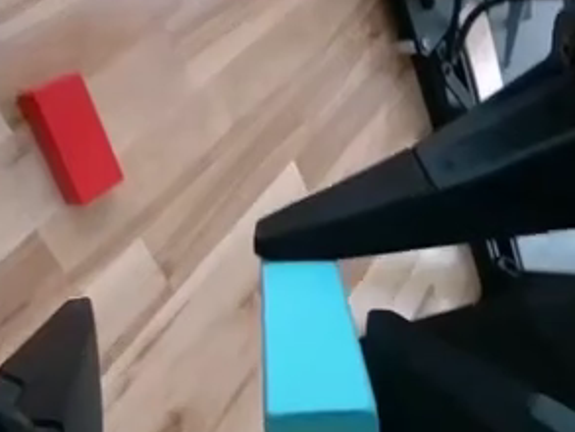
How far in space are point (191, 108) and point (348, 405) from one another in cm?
31.6

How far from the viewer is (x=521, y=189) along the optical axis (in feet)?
0.42

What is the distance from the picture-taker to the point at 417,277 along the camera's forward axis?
60.8 centimetres

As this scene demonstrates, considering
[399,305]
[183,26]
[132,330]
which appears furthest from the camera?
[399,305]

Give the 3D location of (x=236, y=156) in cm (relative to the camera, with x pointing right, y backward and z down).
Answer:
(-3.4, -41.2, -3.9)

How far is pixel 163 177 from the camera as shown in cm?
36.3

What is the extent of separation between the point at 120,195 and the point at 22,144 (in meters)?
0.06

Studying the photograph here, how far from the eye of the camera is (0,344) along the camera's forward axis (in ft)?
0.93

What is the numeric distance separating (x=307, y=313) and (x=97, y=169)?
22.8 cm

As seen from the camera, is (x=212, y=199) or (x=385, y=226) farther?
(x=212, y=199)

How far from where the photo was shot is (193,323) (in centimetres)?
38.2

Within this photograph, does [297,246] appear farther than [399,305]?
No

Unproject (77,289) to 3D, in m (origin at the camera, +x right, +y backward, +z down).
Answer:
(-0.108, -0.317, 0.038)

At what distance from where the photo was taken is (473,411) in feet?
0.24

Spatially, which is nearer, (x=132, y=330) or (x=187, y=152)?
(x=132, y=330)

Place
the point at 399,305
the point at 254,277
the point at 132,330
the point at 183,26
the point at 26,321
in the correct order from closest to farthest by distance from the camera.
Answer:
the point at 26,321, the point at 132,330, the point at 183,26, the point at 254,277, the point at 399,305

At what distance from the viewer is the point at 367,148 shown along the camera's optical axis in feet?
1.76

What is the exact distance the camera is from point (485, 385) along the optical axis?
78mm

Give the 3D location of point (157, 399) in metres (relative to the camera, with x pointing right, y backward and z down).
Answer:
(-0.075, -0.360, 0.106)

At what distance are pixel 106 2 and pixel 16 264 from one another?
0.14 metres

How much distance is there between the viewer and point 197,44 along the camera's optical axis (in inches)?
15.08

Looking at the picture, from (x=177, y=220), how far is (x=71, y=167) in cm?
8.6
